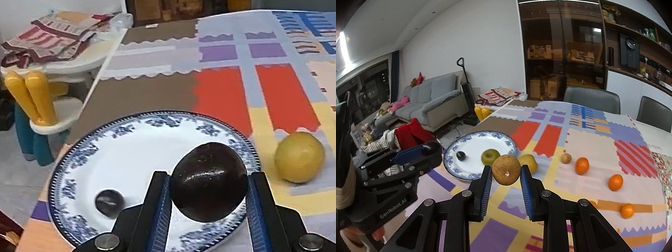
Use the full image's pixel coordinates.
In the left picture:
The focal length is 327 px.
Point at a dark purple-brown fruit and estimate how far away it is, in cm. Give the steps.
Position in the image: (209, 180)
Opposite edges: (180, 212), (238, 154)
Size in pixels = √((238 - 180)² + (212 - 154)²) = 82 px
Real size ≈ 2.9 cm
Depth = focal length · real size / size in pixels = 327 · 2.9 / 82 = 11.6 cm
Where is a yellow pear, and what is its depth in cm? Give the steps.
Position in the image: (300, 155)
Opposite edges: (299, 131), (299, 184)
Size in pixels = 184 - 131 = 53 px
Real size ≈ 5.0 cm
Depth = focal length · real size / size in pixels = 327 · 5.0 / 53 = 30.8 cm
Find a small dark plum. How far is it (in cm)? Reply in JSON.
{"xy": [110, 202], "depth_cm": 27.1}
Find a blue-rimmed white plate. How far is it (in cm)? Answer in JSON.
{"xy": [132, 157], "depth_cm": 35.1}
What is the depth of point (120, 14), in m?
1.293
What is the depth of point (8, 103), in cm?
170.1
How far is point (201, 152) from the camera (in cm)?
11.5
